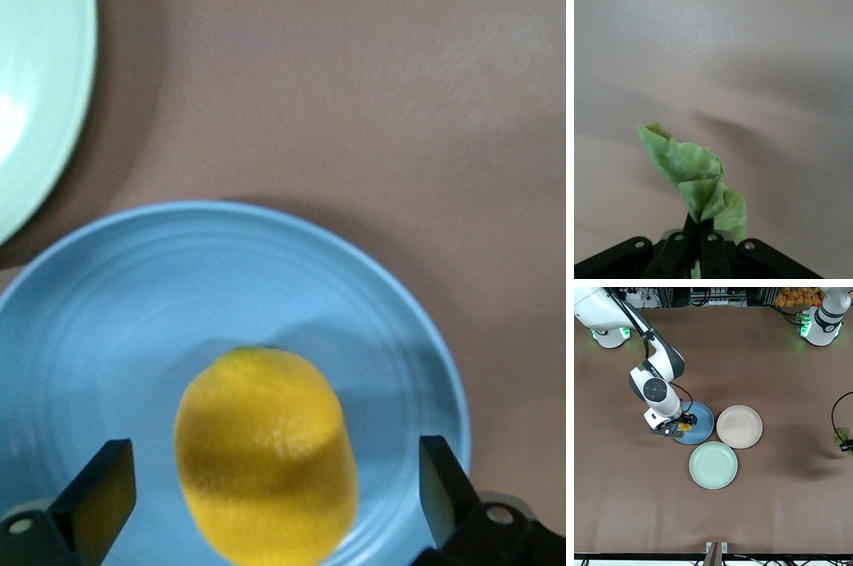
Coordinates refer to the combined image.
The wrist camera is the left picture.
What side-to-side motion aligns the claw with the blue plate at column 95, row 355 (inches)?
3 in to the left
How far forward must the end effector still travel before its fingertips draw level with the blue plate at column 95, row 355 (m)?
0.03 m
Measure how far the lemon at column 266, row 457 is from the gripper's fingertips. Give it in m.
0.02 m
